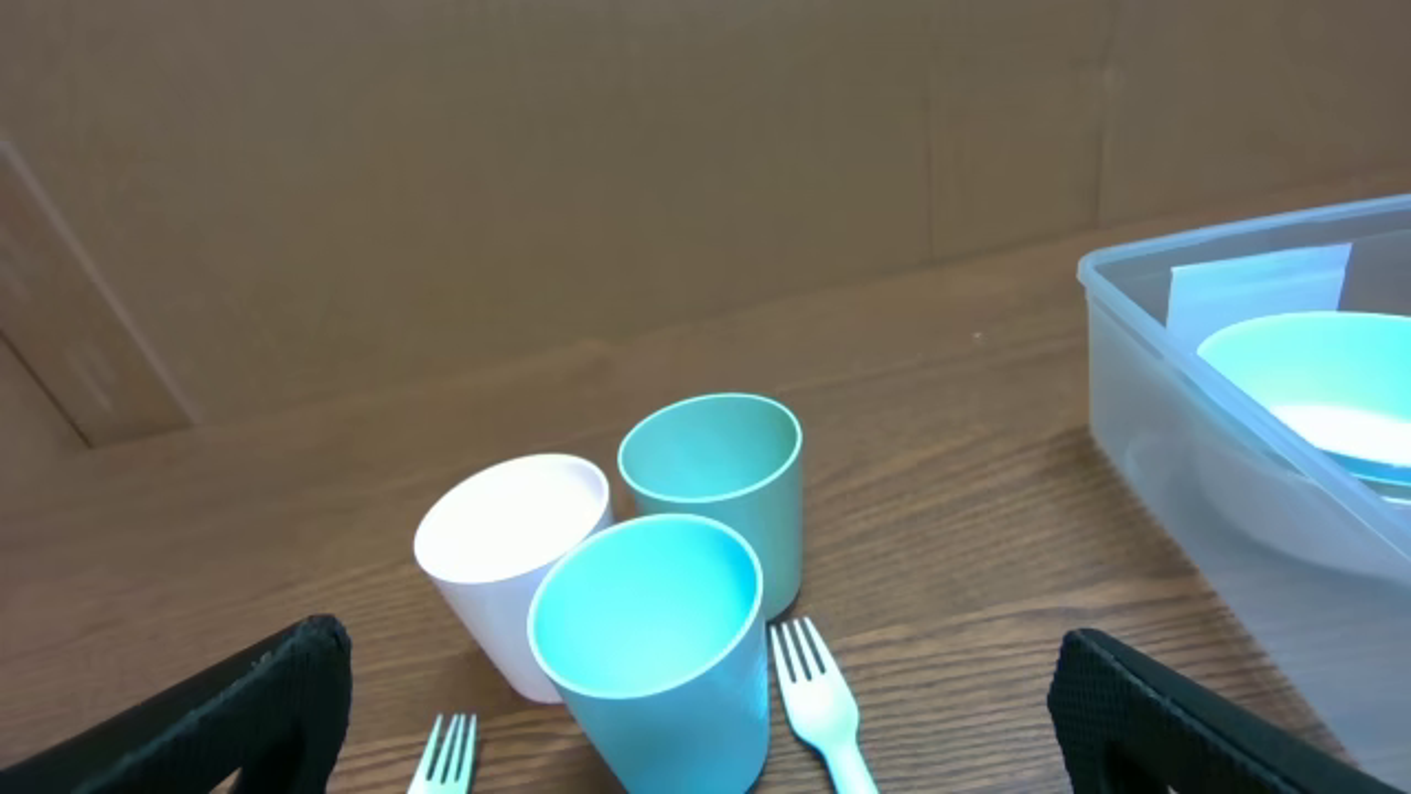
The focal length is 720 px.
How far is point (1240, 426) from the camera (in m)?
0.23
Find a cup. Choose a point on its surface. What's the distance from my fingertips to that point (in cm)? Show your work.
Where the fingertips would meet: at (700, 653), depth ≈ 9.5 cm
Cup: at (508, 521), depth ≈ 30.2 cm
Forward = object depth − fingertip depth = 30.2 − 9.5 = 20.7 cm
Right of the fingertips ≈ -8.3 cm
Down from the fingertips ≈ 1.8 cm
Distance = √(forward² + right² + down²) = √(20.7² + (-8.3)² + 1.8²) = 22.4 cm
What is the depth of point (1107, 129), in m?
0.57
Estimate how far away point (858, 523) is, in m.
0.36
